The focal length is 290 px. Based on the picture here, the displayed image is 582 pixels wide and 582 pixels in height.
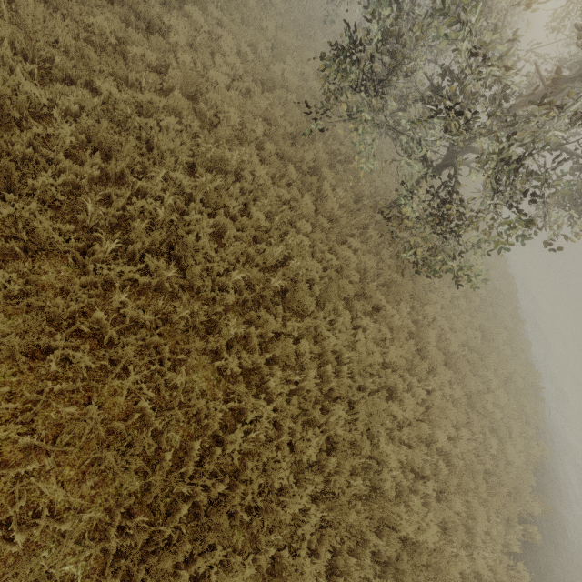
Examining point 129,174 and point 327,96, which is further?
point 327,96

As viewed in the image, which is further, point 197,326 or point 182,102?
point 182,102

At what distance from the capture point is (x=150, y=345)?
465 cm

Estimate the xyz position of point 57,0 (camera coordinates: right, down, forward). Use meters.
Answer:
(-4.54, -5.65, 5.66)

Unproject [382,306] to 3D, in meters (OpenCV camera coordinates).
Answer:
(2.80, 0.46, 8.91)

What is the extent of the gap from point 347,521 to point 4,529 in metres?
4.56

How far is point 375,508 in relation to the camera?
5746 mm

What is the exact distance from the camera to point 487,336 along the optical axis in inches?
531

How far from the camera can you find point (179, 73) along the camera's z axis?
683 cm

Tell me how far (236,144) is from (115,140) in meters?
3.33

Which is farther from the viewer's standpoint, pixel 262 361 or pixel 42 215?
pixel 262 361

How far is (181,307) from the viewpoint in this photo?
4598 millimetres

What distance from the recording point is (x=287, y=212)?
7.81 metres

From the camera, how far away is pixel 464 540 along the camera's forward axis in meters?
6.74

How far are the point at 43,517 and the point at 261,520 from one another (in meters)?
2.80

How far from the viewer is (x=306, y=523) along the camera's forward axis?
507 centimetres

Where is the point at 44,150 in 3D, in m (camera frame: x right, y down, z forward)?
(-3.88, -2.21, 4.57)

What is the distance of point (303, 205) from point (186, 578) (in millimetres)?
7467

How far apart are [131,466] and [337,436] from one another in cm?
381

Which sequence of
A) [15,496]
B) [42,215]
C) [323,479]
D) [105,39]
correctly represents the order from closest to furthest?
1. [15,496]
2. [42,215]
3. [323,479]
4. [105,39]

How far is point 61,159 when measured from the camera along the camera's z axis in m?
4.63

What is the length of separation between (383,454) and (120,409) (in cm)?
520

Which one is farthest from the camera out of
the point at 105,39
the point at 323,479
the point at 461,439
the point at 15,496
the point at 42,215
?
the point at 461,439
